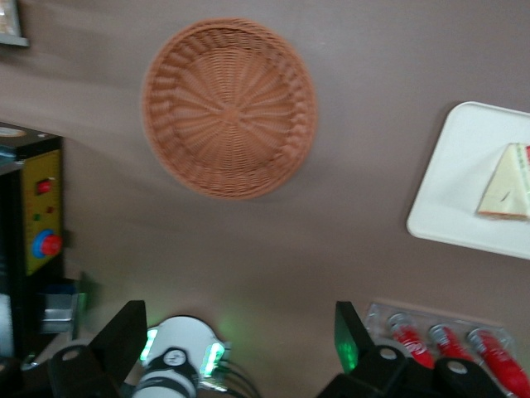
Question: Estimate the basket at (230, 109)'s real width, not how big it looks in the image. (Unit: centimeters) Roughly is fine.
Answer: 29 cm

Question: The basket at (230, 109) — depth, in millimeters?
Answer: 571 mm

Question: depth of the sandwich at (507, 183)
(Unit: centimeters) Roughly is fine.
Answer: 60 cm

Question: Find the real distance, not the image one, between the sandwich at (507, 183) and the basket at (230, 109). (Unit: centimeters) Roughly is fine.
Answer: 53 cm

